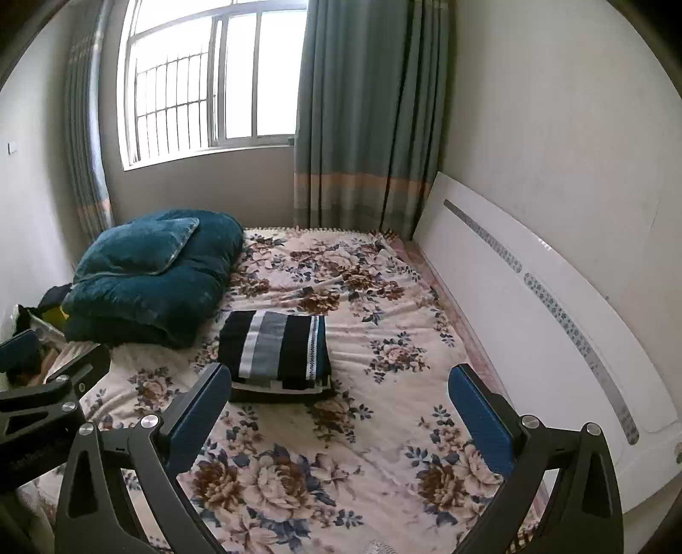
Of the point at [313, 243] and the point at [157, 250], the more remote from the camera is the point at [313, 243].
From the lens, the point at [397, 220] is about 166 centimeters away.
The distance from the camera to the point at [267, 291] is 106 centimeters.
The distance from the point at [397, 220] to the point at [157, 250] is 140 centimeters.
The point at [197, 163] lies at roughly 141 centimeters from the camera.
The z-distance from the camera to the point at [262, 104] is 134 centimeters.
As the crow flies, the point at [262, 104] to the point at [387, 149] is 87 centimeters.
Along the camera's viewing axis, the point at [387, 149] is 137 centimeters out.
